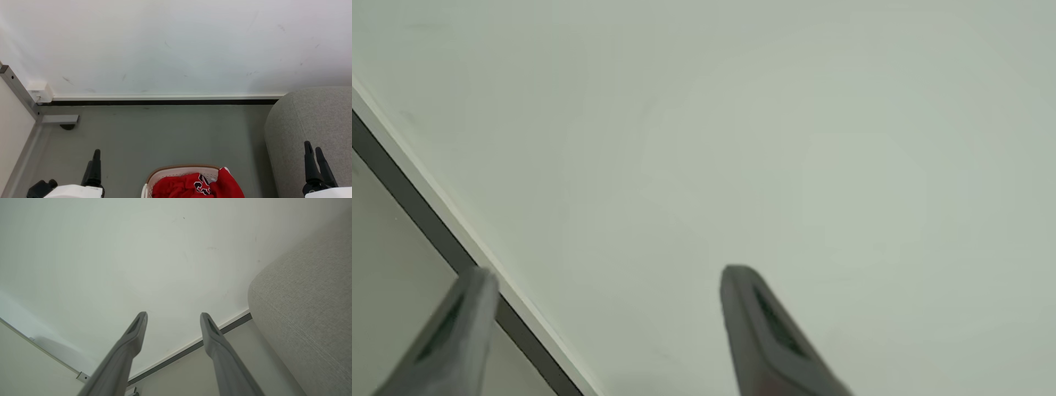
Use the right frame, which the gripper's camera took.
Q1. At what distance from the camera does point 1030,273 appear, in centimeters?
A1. 76.9 cm

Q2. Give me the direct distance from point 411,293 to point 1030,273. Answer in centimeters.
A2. 79.1 cm

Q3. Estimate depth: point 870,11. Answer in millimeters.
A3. 617 mm

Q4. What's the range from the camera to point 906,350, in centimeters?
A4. 82.9 cm

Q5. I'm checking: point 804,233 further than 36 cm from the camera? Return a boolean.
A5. true

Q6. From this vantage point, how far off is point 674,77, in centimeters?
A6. 64.2 cm

